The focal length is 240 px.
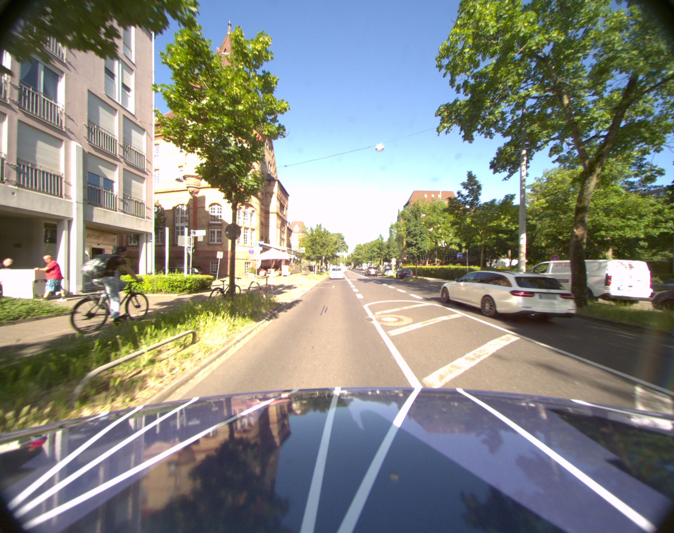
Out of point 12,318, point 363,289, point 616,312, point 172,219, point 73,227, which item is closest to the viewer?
point 12,318

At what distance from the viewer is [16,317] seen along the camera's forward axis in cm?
531

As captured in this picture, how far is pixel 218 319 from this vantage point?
17.7 ft

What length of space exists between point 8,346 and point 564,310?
11249 millimetres

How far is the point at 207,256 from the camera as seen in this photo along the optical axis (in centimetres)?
2813

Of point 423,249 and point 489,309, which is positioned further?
point 423,249

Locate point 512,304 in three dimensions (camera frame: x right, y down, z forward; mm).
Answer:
(4636, 944, 6310)

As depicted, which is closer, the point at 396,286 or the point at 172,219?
the point at 396,286

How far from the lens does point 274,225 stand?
4115 centimetres

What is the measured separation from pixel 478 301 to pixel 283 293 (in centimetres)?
1031

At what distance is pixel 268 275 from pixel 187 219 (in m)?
12.6

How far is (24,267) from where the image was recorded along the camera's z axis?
10154mm

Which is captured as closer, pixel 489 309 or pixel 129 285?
pixel 129 285

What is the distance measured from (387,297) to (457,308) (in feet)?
12.4

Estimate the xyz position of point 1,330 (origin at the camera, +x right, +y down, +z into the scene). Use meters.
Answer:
(-7.05, 1.29, 4.96)

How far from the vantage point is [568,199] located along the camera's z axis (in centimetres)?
2217

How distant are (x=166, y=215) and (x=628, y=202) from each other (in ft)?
144

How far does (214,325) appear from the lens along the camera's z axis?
5.15m

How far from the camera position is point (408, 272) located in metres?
31.3

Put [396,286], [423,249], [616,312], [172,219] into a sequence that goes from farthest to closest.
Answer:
[172,219]
[423,249]
[396,286]
[616,312]

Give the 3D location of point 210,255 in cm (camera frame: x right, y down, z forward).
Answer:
(-1517, -159, 2810)

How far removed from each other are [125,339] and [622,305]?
14.5 m

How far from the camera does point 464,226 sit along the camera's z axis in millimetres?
15643
